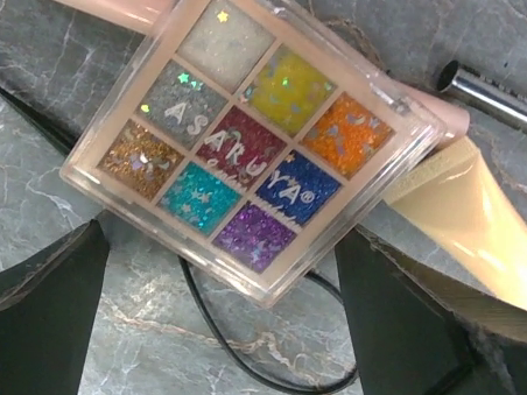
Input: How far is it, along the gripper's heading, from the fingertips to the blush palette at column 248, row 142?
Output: 0.2 inches
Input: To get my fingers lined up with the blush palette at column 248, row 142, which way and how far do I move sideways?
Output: 0.3 inches to the right
